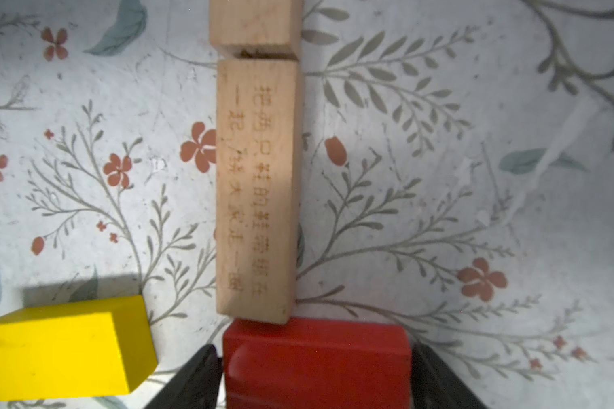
**Distance from the jaw tips to the engraved wooden block at pixel column 258, row 86 along the approach axis? Tell me briefly.**
Roughly 2.3 centimeters ahead of the tips.

**In end-effector terms, how much left/right and up/down until the tool tip points at the engraved wooden block at pixel column 258, row 86? Answer in a sentence.**
The move is 1.8 centimeters to the left and 8.1 centimeters up.

**Side of the yellow block at pixel column 69, row 349 with respect to the end effector: left or right? Answer in a sentence.**
I'd say left.

